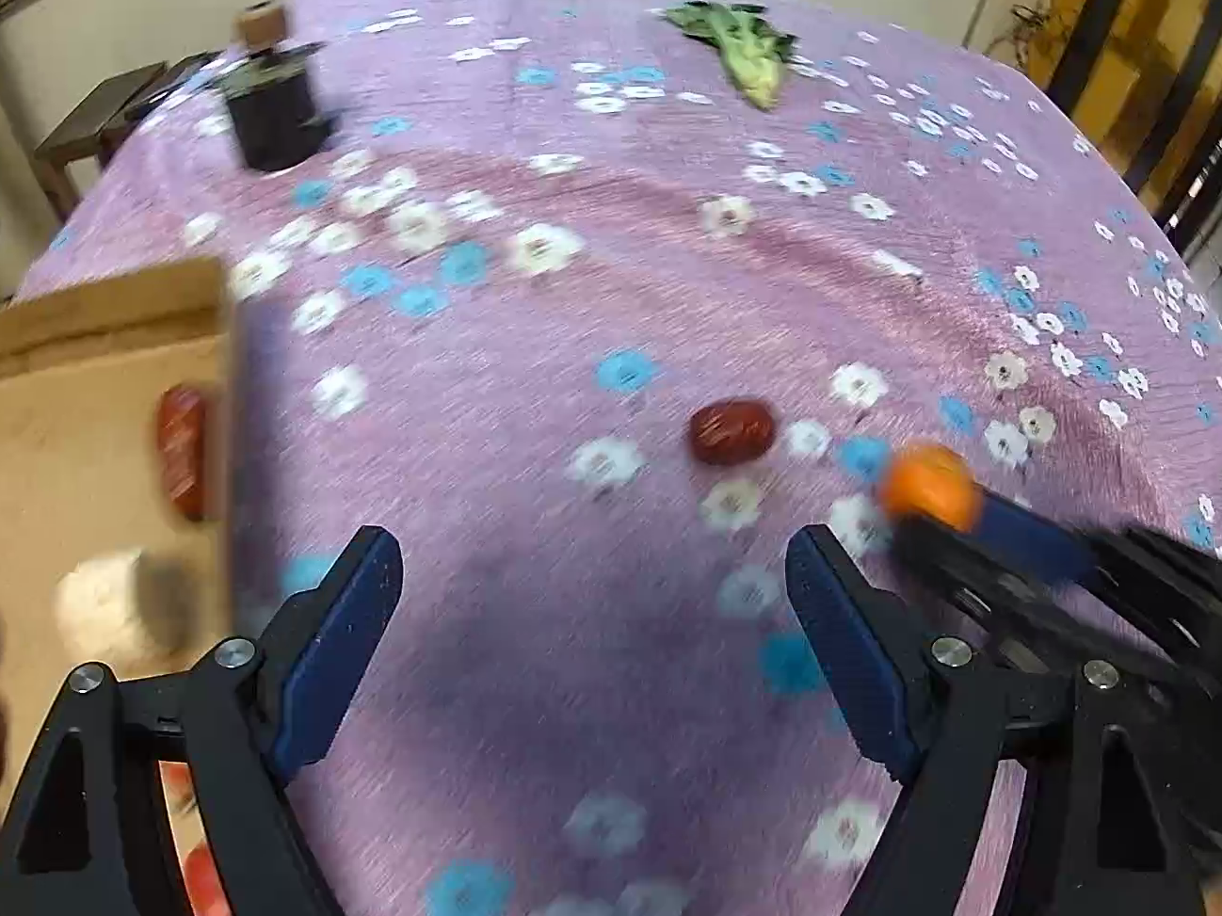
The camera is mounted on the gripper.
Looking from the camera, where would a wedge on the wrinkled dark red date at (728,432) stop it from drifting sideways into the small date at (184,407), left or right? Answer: Left.
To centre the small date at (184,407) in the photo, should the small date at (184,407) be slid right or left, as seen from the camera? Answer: Right.
